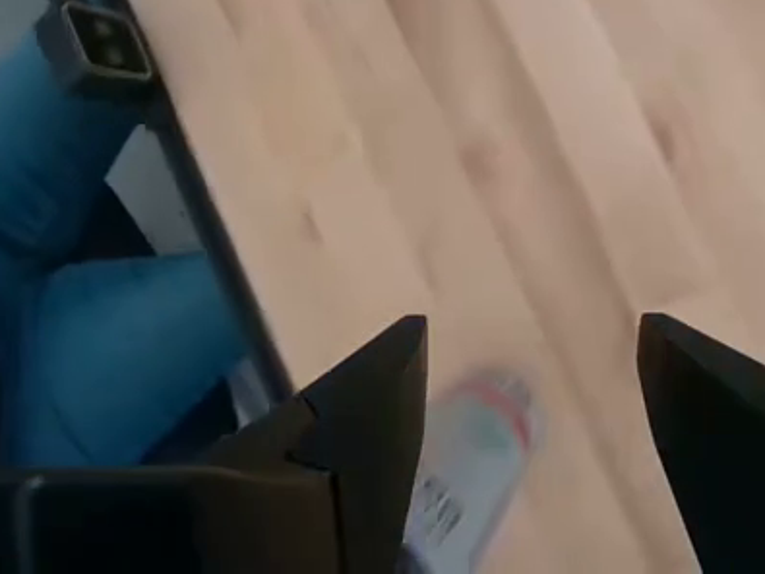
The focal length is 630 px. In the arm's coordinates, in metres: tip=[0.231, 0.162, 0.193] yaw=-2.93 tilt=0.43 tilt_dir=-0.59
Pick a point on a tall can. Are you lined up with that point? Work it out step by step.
Tall can: pixel (483, 419)
Going straight down, the gripper lands at: (629, 246)
Error right in the picture ≈ -0.056 m
Error up in the picture ≈ -0.072 m
Picture right, in the arm's axes = (cos(yaw), sin(yaw)) = (cos(-2.93), sin(-2.93)) = (-0.978, -0.210)
Picture up, in the arm's axes = (-sin(yaw), cos(yaw)) = (0.210, -0.978)
Move = error right × picture right + error up × picture up = -0.056 × (-0.978, -0.210) + (-0.072) × (0.210, -0.978) = (0.040, 0.082) m
Goal = tip + move = (0.231, 0.162) + (0.040, 0.082) = (0.271, 0.244) m
Length of the move = √(0.040² + 0.082²) = 0.091 m
Lined up (within 0.02 m)? 0.091 ≥ 0.02, so no
